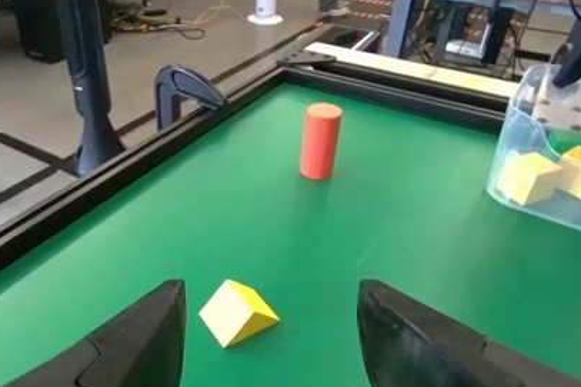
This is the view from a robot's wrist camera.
- Putting the cylinder seen at (324,113) into the spot the yellow wedge block seen at (236,313) currently occupies means moving it which way in the image, right or left?
- left
- If the picture were gradually cropped from its left side, which of the cylinder seen at (324,113) or the yellow wedge block seen at (236,313) would survive longer?
- the cylinder
